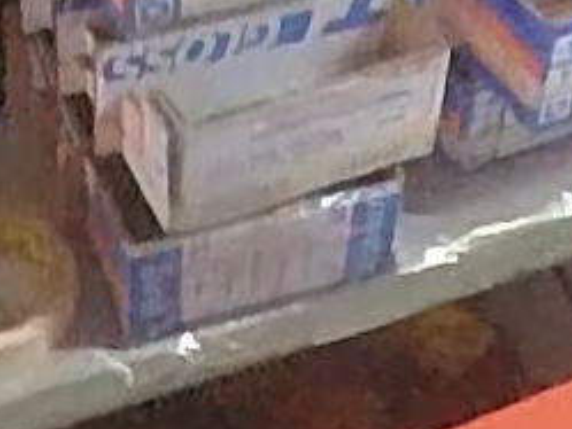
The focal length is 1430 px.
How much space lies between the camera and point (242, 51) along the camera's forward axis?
0.731m

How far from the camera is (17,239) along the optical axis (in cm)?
82.0

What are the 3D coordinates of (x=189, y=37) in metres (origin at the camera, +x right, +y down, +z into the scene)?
(-0.048, -0.089, 0.709)

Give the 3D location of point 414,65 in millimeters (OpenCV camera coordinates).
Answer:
(64, -75, 715)

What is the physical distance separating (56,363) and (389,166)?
8.01 inches

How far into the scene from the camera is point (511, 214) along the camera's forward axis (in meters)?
0.859

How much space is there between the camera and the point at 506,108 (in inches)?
32.61

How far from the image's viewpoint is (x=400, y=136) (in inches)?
29.28

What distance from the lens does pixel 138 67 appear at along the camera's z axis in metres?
0.701

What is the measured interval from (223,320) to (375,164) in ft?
0.393

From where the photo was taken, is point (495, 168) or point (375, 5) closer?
point (375, 5)

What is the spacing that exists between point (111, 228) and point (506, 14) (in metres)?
0.240

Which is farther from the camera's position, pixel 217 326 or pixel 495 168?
pixel 495 168

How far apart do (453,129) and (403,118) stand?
0.427 feet

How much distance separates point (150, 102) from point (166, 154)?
2.7 cm

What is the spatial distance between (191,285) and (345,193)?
0.307ft

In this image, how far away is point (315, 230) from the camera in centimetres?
75.2

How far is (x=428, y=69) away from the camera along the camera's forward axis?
0.714m

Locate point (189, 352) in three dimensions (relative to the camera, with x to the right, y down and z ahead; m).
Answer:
(-0.053, 0.075, 0.786)

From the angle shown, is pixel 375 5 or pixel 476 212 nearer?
pixel 375 5

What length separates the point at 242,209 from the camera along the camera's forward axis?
727 mm
